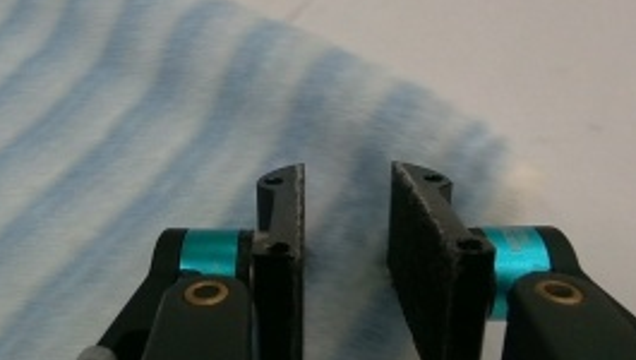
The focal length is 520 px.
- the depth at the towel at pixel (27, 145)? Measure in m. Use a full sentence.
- The towel at pixel (27, 145) is at a depth of 0.132 m.
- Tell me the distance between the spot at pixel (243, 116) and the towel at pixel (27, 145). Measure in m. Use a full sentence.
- The direct distance between the spot at pixel (243, 116) and the towel at pixel (27, 145) works out to 0.058 m.
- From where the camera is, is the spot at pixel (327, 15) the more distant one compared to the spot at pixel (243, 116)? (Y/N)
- Y
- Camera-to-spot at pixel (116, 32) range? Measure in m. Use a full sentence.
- From the viewpoint of this photo, the spot at pixel (116, 32) is 0.140 m away.
